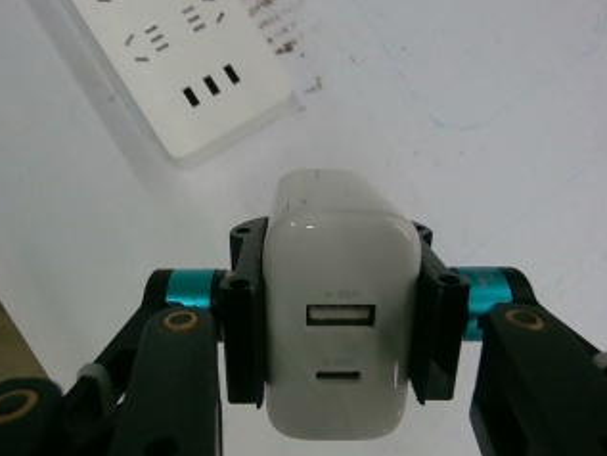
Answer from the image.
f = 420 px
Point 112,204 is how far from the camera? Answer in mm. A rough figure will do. around 257mm
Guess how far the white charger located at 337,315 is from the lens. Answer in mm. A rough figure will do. around 83mm
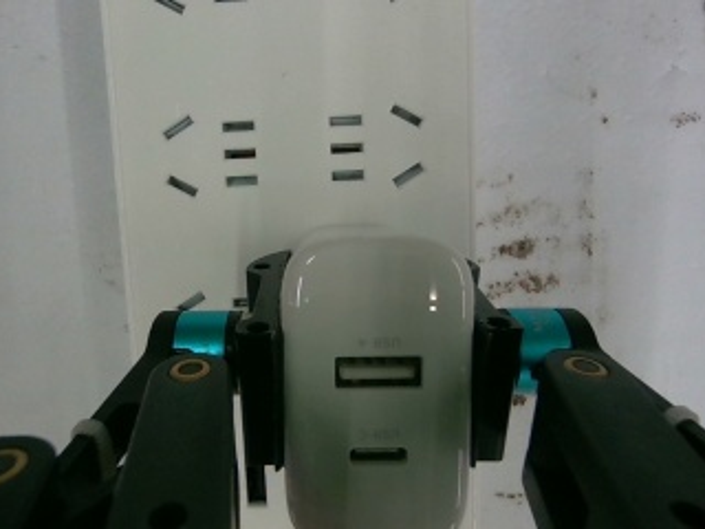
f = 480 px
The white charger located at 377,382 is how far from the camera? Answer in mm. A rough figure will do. around 79mm
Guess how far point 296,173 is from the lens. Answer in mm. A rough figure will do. around 113mm
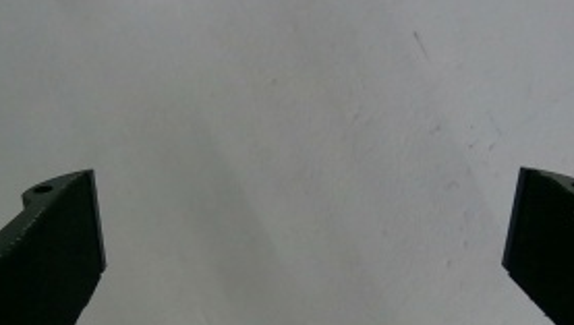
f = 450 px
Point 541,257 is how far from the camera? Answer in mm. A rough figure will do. around 93mm
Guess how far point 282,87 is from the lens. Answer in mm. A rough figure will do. around 201mm
